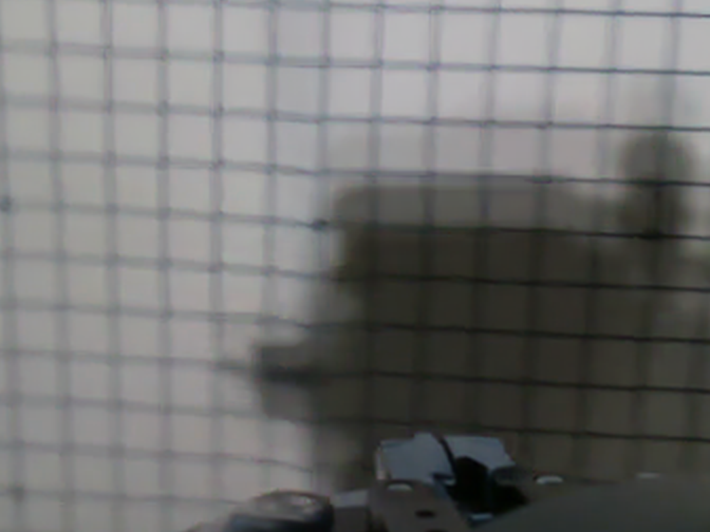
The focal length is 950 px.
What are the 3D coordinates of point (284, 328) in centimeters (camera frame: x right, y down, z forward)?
(-3.2, 2.8, 42.7)

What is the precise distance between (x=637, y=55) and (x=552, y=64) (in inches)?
1.31

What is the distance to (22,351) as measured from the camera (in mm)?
430

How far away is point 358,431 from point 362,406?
0.012 m

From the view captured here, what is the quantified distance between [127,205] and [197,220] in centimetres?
3.2

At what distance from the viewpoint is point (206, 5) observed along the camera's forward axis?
15.49 inches

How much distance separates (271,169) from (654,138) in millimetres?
159

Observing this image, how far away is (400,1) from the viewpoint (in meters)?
0.393

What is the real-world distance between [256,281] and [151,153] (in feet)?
0.240

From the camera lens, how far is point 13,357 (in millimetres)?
431

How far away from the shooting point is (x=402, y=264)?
420 millimetres

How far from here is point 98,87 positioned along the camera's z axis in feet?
1.318

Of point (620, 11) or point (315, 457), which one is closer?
point (620, 11)

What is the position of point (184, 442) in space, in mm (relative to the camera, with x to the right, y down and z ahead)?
(-79, 82, 440)

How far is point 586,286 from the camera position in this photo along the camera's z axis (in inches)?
16.60

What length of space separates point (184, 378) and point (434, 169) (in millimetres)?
146

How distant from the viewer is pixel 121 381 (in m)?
0.433

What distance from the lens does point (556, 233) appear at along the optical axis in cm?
41.6

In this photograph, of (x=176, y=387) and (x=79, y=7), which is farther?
(x=176, y=387)

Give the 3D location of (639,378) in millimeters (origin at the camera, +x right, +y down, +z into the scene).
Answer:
(123, 49, 431)

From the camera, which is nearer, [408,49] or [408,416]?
[408,49]
